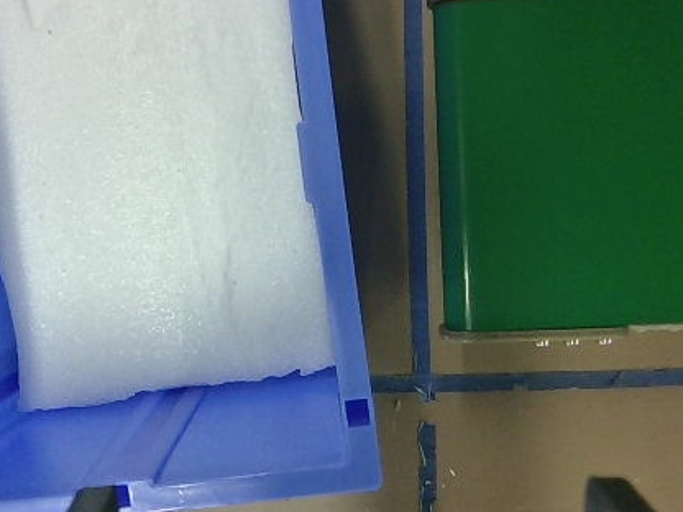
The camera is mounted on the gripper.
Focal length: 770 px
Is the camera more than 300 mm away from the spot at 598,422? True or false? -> True
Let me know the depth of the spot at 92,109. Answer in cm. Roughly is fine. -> About 37 cm
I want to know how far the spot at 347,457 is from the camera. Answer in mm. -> About 288 mm
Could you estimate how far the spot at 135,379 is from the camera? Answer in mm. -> About 385 mm
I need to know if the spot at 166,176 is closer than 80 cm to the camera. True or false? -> True
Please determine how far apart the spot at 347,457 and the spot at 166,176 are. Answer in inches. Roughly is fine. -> About 7 in
